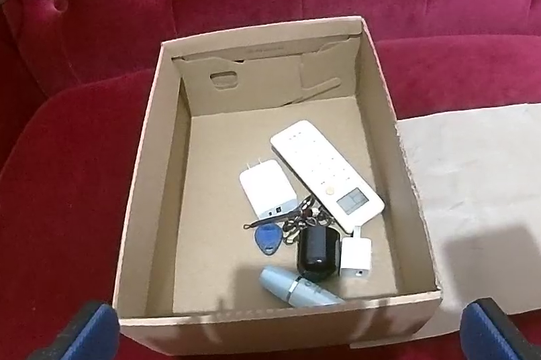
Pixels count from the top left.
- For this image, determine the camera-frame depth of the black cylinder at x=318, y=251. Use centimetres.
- Roughly 34.7 centimetres.
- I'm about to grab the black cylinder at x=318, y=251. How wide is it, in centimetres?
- Roughly 3.6 centimetres.
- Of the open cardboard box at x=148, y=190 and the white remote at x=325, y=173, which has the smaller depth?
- The open cardboard box.
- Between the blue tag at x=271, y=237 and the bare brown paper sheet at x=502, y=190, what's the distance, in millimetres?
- Roughly 247 millimetres.
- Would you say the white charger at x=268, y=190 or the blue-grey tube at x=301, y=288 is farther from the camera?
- The white charger.
